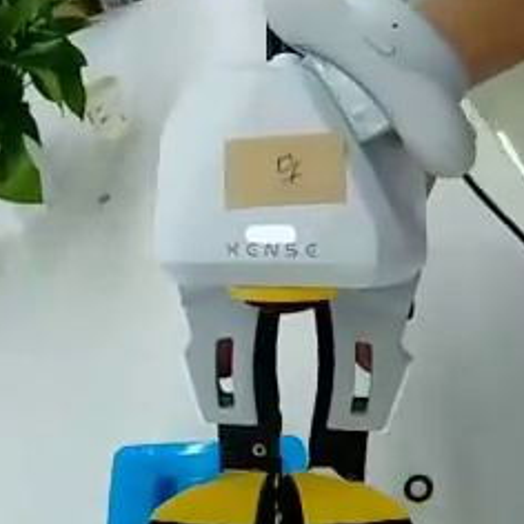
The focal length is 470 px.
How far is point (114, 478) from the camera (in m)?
0.254
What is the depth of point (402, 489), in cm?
26.9
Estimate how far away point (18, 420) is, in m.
0.356
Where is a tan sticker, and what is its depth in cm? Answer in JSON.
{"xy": [289, 169], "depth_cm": 9.5}
